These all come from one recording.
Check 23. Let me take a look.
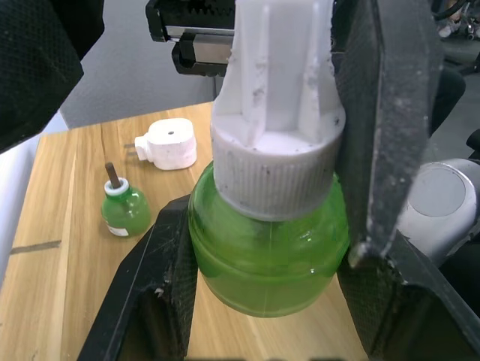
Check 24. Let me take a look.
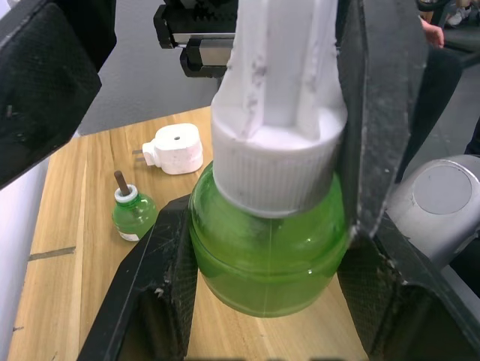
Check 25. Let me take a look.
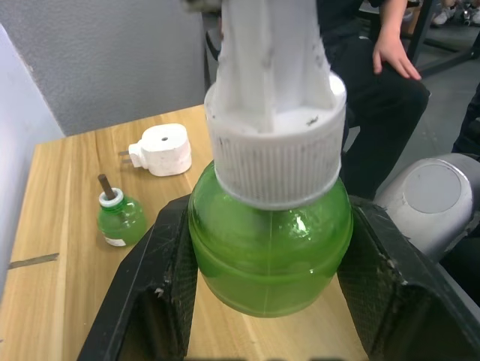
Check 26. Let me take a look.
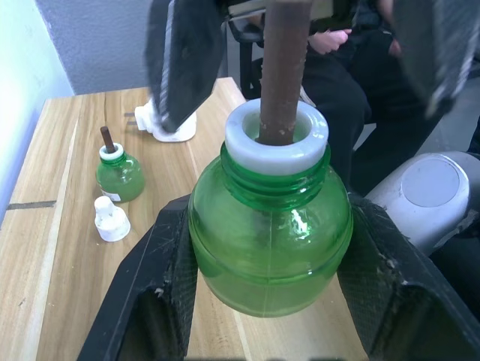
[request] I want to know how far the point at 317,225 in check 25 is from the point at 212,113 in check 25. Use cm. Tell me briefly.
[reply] Looks like 3.1 centimeters.
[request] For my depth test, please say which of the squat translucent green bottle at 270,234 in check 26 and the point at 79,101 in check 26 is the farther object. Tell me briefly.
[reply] The point at 79,101 in check 26 is deeper.
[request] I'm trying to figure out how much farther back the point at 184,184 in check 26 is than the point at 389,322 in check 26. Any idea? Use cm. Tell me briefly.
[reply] Roughly 25.5 centimeters.
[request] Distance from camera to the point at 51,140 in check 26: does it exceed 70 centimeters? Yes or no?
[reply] no
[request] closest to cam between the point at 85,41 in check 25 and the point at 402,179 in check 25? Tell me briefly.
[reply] Should be the point at 402,179 in check 25.
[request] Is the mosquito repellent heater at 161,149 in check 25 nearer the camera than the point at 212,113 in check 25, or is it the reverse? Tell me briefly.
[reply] The point at 212,113 in check 25 is closer.
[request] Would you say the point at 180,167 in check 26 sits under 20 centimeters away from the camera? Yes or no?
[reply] no
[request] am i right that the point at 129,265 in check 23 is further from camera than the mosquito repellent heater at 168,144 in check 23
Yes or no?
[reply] no
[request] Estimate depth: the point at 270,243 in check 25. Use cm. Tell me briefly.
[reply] It's 6.0 centimeters away.
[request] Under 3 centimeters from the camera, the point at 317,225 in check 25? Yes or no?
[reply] no
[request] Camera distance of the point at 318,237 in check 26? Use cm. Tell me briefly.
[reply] The point at 318,237 in check 26 sits about 6.5 centimeters away.
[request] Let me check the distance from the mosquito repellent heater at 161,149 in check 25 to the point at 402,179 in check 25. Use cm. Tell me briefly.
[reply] Straight line: 27.5 centimeters.
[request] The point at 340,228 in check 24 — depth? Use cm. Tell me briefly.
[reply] Depth: 6.3 centimeters.
